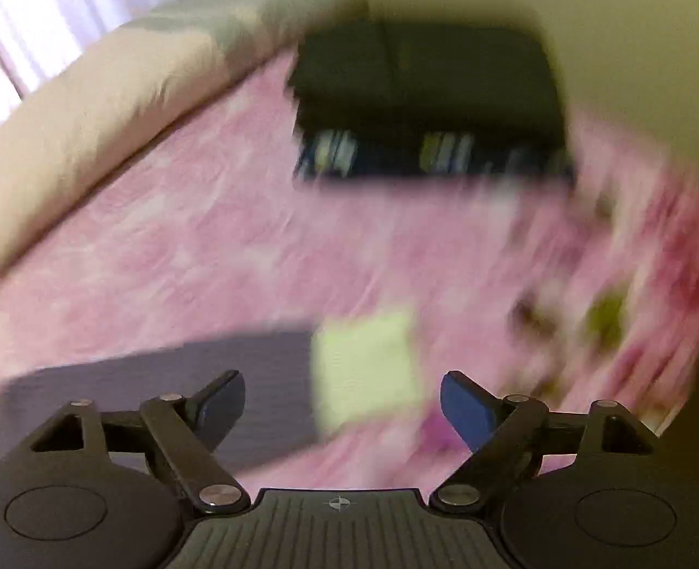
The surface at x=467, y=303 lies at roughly 31.3 cm from the camera.
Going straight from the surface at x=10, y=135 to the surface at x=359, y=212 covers 85.0 cm.
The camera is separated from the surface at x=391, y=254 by 35.7 cm.
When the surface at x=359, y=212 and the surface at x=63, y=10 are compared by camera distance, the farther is the surface at x=63, y=10.
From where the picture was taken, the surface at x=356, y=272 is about 35.6 cm away.
